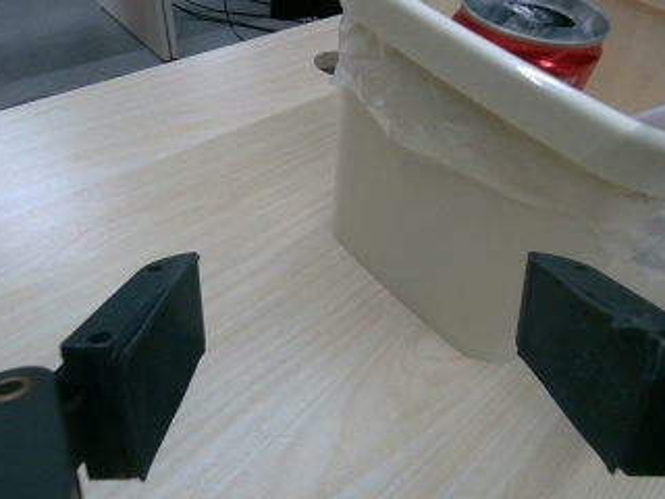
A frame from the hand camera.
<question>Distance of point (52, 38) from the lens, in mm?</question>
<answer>1691 mm</answer>
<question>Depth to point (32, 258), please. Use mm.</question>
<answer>254 mm</answer>
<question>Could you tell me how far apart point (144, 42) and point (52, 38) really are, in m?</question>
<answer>0.337 m</answer>
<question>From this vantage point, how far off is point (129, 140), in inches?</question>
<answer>13.0 in</answer>
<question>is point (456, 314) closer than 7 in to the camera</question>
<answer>Nope</answer>
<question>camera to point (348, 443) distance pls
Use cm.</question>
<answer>20.9 cm</answer>
